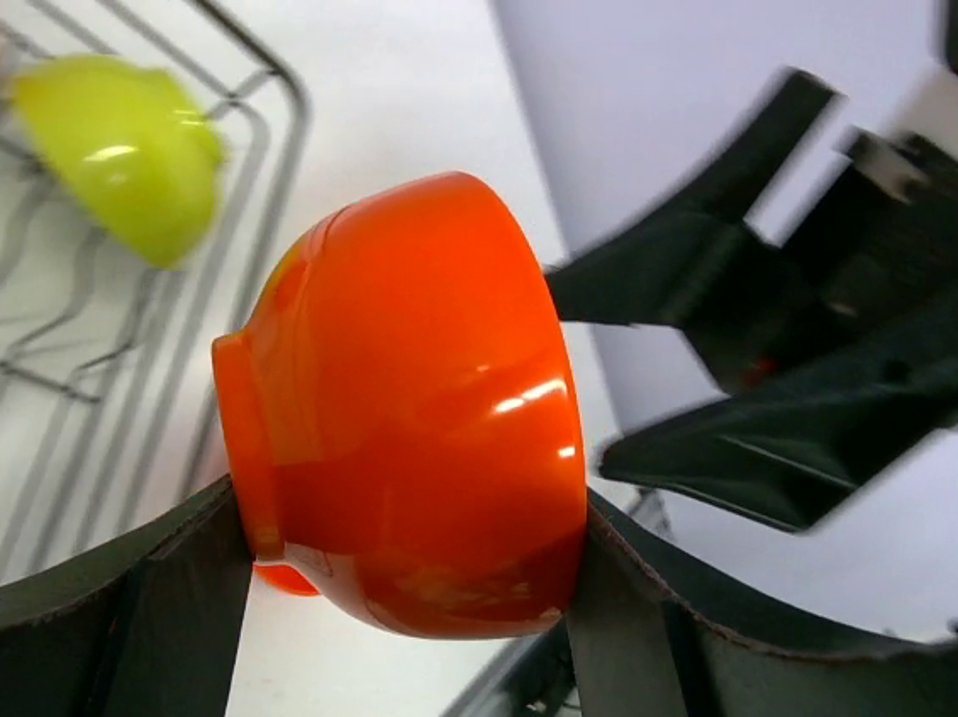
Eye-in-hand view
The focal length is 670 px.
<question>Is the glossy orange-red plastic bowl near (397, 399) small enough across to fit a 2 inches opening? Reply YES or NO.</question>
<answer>NO.</answer>
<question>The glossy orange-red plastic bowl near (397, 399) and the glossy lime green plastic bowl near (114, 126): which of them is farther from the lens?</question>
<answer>The glossy lime green plastic bowl.</answer>
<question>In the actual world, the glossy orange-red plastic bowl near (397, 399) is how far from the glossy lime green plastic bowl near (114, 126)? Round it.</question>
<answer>10 inches.</answer>
